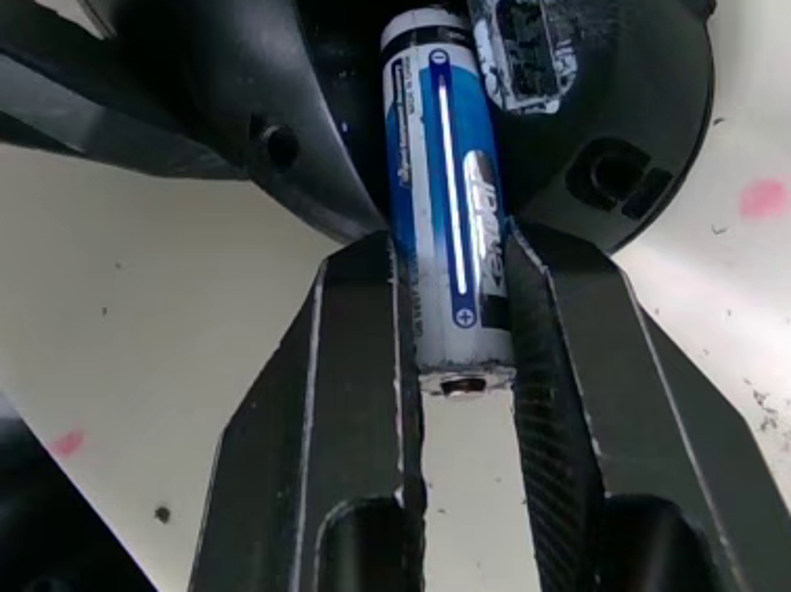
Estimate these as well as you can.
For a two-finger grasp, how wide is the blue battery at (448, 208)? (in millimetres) approximately 13 millimetres
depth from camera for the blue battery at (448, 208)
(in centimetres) approximately 9.4 centimetres
